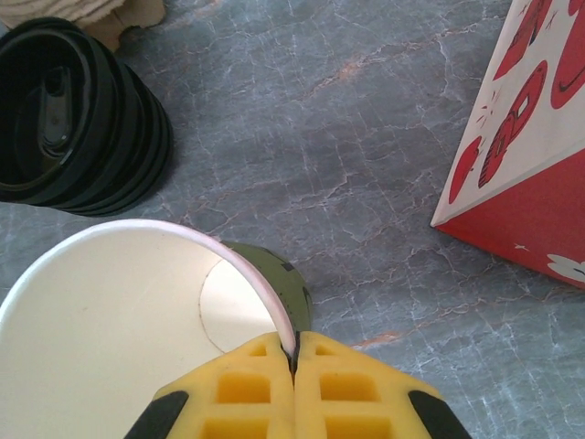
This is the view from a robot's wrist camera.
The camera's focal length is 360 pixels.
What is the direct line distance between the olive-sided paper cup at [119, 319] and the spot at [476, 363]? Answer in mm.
177
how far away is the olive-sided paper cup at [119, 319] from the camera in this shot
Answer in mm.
128
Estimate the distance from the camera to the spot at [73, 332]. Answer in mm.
113
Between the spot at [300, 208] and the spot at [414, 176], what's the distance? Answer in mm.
71
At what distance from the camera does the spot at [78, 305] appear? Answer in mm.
112
